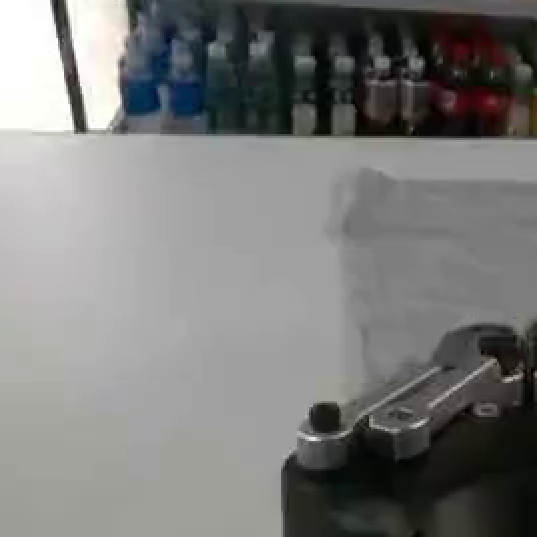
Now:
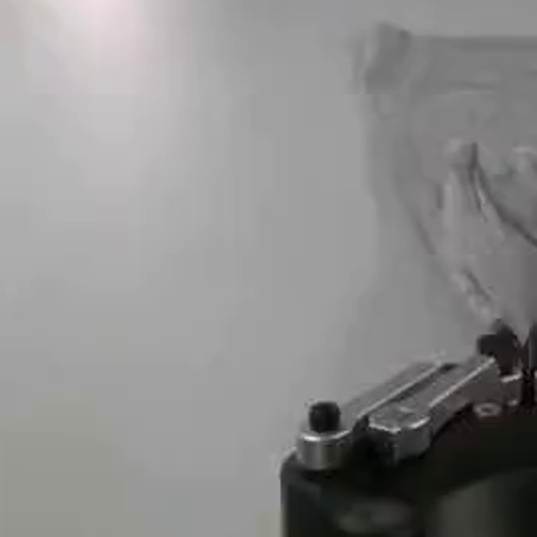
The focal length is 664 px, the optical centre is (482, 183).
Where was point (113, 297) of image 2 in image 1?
out of view
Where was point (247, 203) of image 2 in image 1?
out of view
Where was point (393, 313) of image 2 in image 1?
out of view
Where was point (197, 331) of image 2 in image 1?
out of view
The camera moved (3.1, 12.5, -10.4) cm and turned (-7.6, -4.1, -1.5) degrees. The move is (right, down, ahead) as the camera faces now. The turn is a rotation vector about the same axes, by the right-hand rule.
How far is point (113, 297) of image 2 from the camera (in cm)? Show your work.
Same point in image 1: out of view, so can't triangulate
Depth ≈ 26.0 cm
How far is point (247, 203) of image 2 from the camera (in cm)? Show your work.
Same point in image 1: out of view, so can't triangulate
Depth ≈ 31.4 cm
